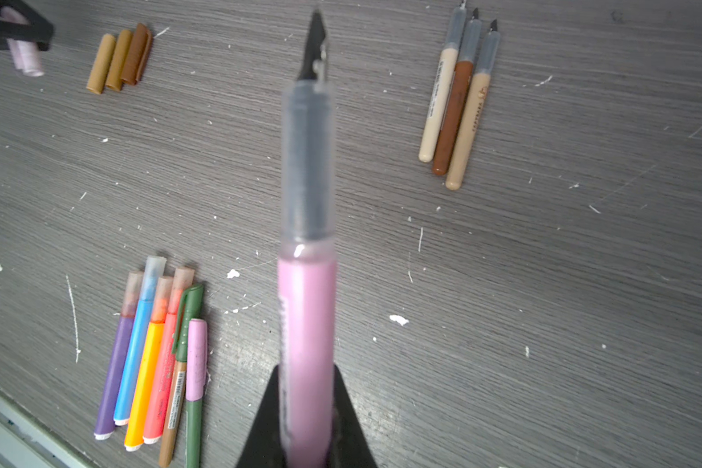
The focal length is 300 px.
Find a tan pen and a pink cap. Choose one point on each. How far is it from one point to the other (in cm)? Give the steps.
Tan pen: at (476, 98), depth ≈ 21.4 cm
Pink cap: at (197, 335), depth ≈ 24.0 cm
Gap in the image plane ≈ 26.9 cm
Depth gap = 24.0 - 21.4 = 2.6 cm
Distance = √(gap in the image plane² + depth gap²) = √(26.9² + 2.6²) = 27.0 cm
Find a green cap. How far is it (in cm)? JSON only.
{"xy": [191, 298], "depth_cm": 25.0}
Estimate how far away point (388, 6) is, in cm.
25.4
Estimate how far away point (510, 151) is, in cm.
21.4
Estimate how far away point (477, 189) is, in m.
0.217
